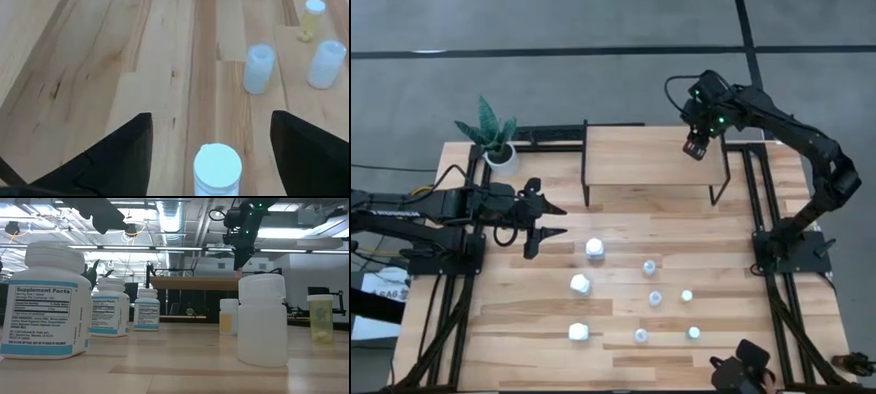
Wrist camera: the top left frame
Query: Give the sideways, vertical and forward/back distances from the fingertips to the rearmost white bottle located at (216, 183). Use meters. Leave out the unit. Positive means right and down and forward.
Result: [+0.02, +0.11, +0.11]
